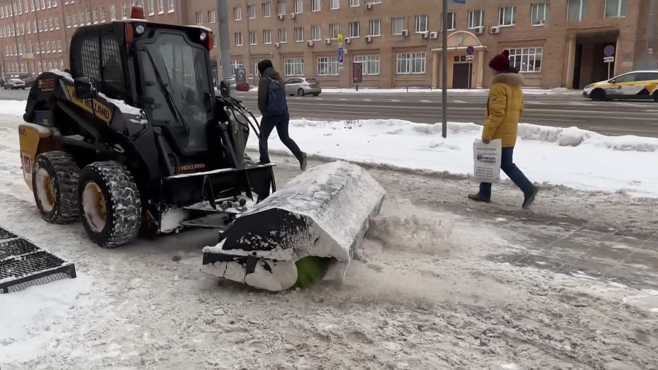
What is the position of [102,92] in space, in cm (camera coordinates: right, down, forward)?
(-240, -99, 554)

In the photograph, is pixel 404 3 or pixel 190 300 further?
pixel 404 3

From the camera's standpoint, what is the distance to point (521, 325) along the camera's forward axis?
3.55 metres

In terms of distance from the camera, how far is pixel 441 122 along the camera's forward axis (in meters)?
15.1

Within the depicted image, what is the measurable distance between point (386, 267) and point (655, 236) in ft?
9.85

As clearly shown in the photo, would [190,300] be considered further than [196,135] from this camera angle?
No

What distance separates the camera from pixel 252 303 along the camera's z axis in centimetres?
396

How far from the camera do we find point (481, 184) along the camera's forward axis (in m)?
6.88

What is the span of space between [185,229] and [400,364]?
3008 mm

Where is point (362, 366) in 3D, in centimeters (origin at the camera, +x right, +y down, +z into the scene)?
(20, 108, 309)

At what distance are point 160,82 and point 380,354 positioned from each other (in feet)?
12.0

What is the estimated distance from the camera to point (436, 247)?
5.07m

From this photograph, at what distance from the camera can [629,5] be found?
3606cm

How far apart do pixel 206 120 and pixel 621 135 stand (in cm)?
1179

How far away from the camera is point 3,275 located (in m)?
4.14

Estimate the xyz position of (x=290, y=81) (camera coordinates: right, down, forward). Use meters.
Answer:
(-2.76, -7.45, 37.59)

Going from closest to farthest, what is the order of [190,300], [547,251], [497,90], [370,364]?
[370,364] → [190,300] → [547,251] → [497,90]

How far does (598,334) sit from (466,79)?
43.7 metres

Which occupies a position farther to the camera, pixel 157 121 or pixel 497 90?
pixel 497 90

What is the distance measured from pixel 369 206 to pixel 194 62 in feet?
8.34

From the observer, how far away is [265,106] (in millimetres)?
8875

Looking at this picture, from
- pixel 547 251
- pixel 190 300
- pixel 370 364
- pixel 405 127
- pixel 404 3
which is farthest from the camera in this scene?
pixel 404 3

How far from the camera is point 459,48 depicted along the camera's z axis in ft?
142
